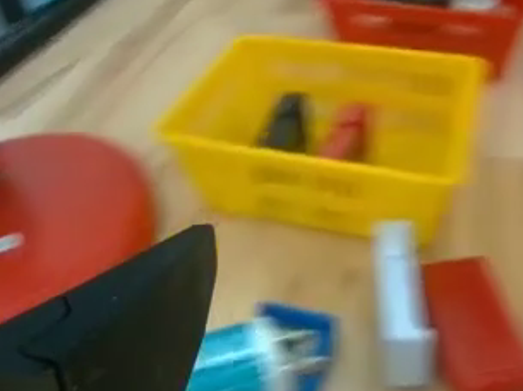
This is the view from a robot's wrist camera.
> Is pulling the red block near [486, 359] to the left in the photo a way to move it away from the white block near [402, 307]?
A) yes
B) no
B
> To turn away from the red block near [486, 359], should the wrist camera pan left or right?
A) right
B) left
B
